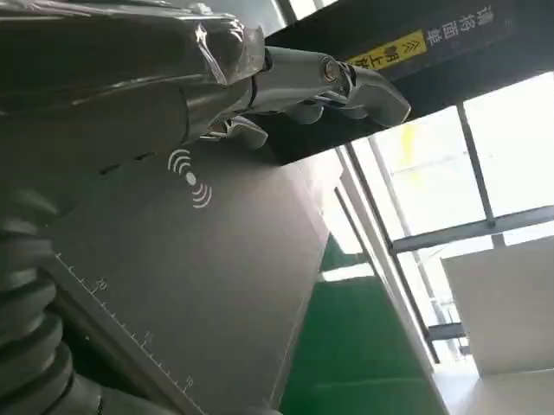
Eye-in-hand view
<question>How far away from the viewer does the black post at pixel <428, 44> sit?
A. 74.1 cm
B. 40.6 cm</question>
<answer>B</answer>
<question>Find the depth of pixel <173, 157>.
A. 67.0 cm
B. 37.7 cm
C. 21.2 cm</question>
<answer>B</answer>
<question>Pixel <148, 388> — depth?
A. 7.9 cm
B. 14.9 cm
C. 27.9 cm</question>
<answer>C</answer>
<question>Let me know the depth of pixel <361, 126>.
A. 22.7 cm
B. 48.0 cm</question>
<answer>B</answer>
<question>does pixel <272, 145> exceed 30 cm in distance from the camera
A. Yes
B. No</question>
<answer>A</answer>
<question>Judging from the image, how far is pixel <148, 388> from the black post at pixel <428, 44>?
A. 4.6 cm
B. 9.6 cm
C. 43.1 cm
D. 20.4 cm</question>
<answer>C</answer>
